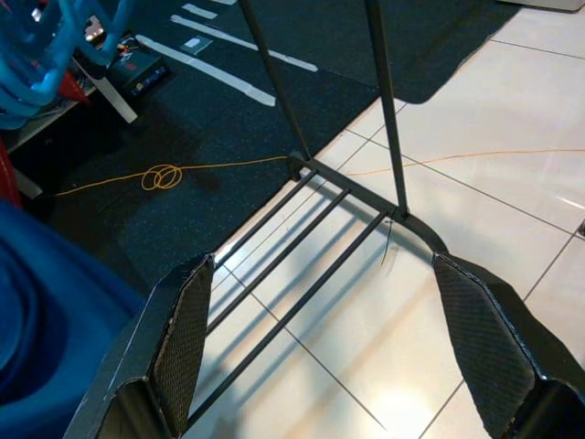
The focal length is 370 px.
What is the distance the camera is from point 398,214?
0.74m

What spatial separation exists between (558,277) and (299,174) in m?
0.67

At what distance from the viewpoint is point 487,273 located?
0.297 feet

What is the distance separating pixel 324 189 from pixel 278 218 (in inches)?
5.91

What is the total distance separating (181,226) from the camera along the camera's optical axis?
3.657ft

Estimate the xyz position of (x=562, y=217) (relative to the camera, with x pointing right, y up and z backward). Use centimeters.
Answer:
(57.7, -0.2, -79.2)

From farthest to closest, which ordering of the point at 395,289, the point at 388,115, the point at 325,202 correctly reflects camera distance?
1. the point at 325,202
2. the point at 395,289
3. the point at 388,115

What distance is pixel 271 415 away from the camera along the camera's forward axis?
2.454 feet

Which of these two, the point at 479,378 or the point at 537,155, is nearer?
the point at 479,378

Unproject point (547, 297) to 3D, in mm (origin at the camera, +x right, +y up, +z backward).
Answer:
(493, -158, -716)

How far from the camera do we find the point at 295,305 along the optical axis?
73.7 centimetres

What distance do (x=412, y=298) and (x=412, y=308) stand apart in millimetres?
22

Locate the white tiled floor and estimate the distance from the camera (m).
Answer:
[475,238], 0.826 m

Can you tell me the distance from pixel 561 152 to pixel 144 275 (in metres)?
1.12

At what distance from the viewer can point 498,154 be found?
92.6cm

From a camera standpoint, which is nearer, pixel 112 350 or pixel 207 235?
pixel 112 350

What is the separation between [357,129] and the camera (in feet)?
3.76

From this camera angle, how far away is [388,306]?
79.4 centimetres
